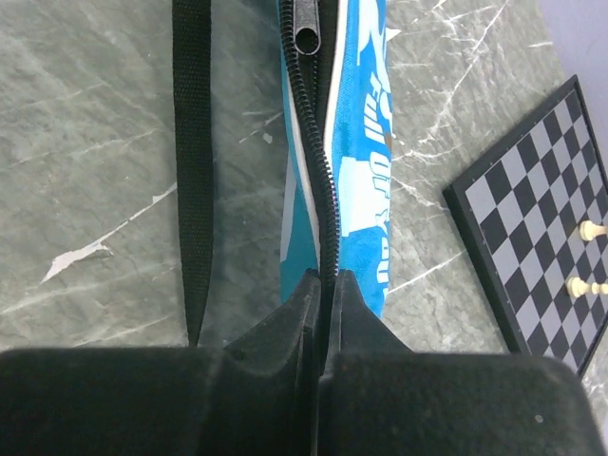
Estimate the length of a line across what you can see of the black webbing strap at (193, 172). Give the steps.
True span ≈ 2.1 cm
Edge pixels: (177, 173), (213, 172)
Apparent span = √((213 - 177)² + (173 - 172)²) = 36 px
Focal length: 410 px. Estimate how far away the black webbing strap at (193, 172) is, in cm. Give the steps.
Depth = focal length × true span / apparent span = 410 × 2.1 / 36 = 23.9 cm
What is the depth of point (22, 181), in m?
0.20
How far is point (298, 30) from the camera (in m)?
0.14
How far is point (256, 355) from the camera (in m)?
0.07
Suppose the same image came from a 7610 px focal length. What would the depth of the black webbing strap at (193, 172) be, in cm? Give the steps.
Depth = focal length × true span / apparent span = 7610 × 2.1 / 36 = 443.9 cm
